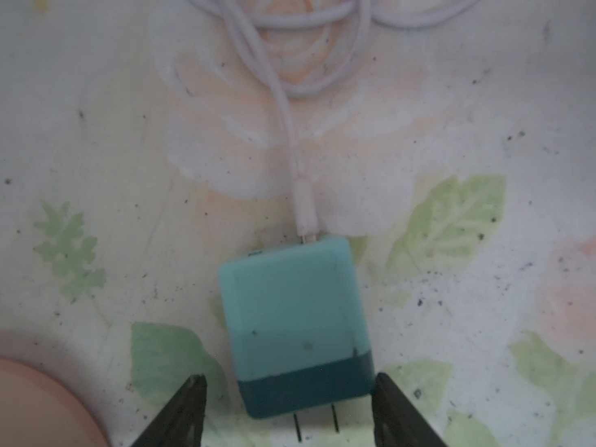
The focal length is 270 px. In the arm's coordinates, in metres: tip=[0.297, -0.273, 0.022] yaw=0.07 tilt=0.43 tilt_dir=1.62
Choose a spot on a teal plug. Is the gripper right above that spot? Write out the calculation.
Teal plug: pixel (289, 291)
Spot straight below the gripper: (291, 392)
Error right in the image ≈ 0.000 m
Error up in the image ≈ 0.036 m
Image right, in the arm's axes = (cos(yaw), sin(yaw)) = (cos(0.07), sin(0.07)) = (0.998, 0.070)
Image up, in the arm's axes = (-sin(yaw), cos(yaw)) = (-0.070, 0.998)
Move = error right × image right + error up × image up = 0.000 × (0.998, 0.070) + 0.036 × (-0.070, 0.998) = (-0.003, 0.036) m
Target = tip + move = (0.297, -0.273) + (-0.003, 0.036) = (0.294, -0.237) m
Length of the move = √((-0.003)² + 0.036²) = 0.036 m
Lined up (within 0.02 m)? 0.036 ≥ 0.02, so no
